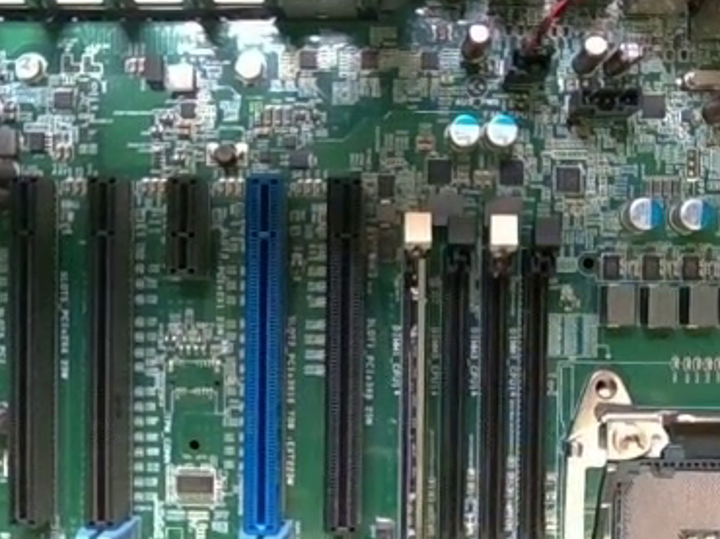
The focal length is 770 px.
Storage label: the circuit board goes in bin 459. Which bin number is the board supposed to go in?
Bin 459.

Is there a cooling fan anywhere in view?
No, there isn't.

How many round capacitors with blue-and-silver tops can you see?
There are four blue-and-silver capacitors.

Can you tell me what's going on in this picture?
This is a close view of a green computer circuit board packed with small electronic parts. Long expansion slots run down the left side, with memory slots to the right of them. Part of a metal-framed processor socket shows in the lower right corner.

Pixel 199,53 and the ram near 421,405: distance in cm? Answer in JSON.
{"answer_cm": 10.9}

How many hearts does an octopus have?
An octopus has three hearts.

